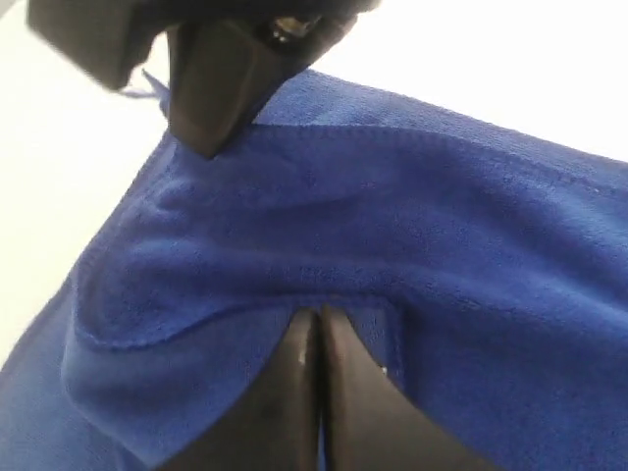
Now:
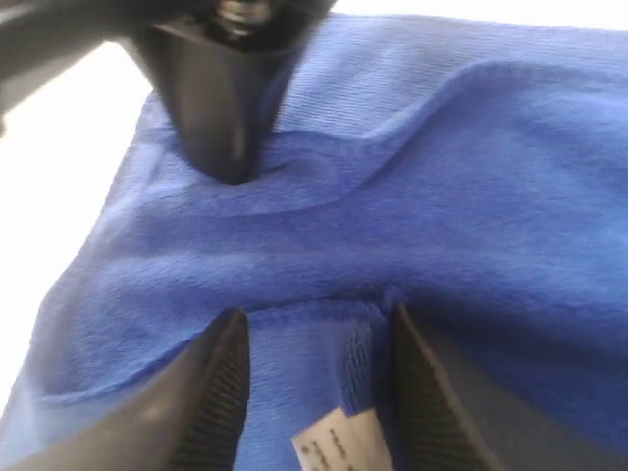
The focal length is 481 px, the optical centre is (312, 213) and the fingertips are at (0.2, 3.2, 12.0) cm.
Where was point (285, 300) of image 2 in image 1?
[297, 290]
